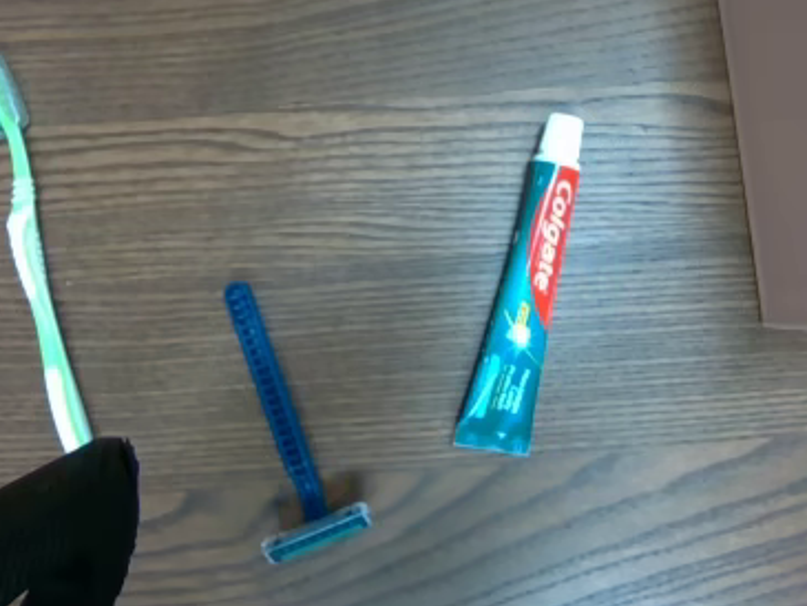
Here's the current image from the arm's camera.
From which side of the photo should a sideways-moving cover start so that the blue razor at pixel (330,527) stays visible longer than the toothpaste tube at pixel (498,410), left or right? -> right
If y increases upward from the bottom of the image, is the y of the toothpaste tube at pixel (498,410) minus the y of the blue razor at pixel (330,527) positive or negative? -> positive
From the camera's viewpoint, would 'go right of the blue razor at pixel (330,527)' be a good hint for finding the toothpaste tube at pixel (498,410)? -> yes
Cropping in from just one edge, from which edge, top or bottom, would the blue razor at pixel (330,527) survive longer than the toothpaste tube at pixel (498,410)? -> top
